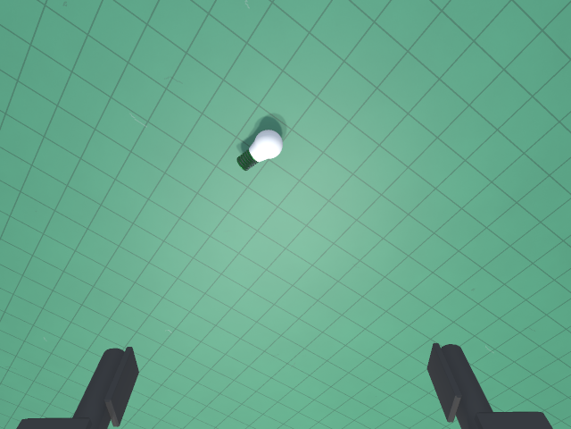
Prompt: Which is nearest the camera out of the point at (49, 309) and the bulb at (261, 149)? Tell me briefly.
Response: Closer: the bulb at (261, 149)

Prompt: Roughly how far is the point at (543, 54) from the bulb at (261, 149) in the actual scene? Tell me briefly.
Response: Roughly 18.7 centimeters.

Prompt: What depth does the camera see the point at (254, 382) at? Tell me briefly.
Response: Roughly 42.1 centimeters from the viewpoint.

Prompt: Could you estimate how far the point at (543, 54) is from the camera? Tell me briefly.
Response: Looks like 25.0 centimeters.

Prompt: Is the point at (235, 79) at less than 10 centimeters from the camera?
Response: no

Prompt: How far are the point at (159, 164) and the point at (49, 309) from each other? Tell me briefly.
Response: About 19.9 centimeters apart.

